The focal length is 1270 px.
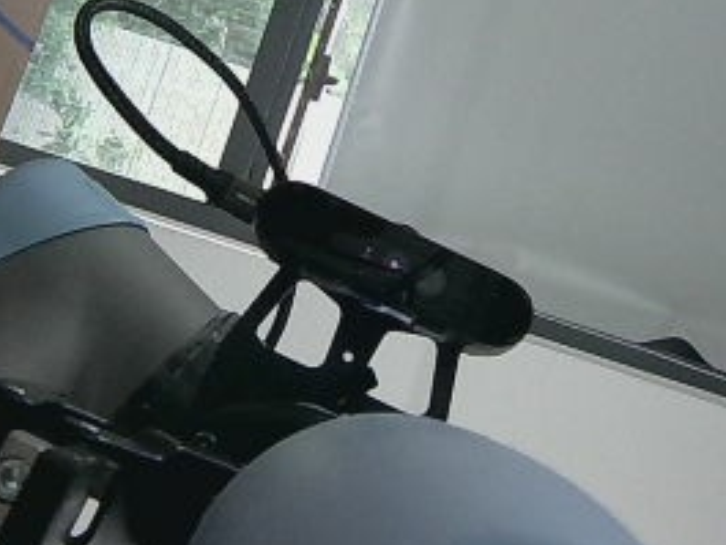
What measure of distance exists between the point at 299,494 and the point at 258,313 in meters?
0.201

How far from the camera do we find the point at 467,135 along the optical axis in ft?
8.876

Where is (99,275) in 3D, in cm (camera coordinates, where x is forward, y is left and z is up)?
(46.6, 9.5, -0.1)

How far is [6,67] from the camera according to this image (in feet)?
4.276

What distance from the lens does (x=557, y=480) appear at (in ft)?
0.667

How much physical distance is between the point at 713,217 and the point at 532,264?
1.305 feet

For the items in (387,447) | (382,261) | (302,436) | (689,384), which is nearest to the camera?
(387,447)

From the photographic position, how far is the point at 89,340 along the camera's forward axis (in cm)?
45.8

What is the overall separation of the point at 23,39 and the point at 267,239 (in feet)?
3.391

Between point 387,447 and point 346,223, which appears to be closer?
point 387,447

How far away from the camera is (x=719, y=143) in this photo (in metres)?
2.698

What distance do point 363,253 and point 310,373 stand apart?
1.74 inches

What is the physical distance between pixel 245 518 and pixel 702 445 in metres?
2.459

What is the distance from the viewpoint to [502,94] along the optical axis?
2.706 meters

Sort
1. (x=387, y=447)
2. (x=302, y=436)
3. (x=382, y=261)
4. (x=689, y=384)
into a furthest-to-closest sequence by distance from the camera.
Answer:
(x=689, y=384) → (x=382, y=261) → (x=302, y=436) → (x=387, y=447)

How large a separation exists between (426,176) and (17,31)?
148.9 cm

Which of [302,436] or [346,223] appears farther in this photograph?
[346,223]

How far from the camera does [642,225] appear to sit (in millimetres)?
2695

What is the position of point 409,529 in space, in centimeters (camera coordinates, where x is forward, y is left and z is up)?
(18.1, -0.6, -3.5)

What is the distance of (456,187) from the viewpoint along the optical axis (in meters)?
2.704

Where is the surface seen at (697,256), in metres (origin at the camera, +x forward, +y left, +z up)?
(2.692, -0.706, 0.035)

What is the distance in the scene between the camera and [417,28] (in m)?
2.713
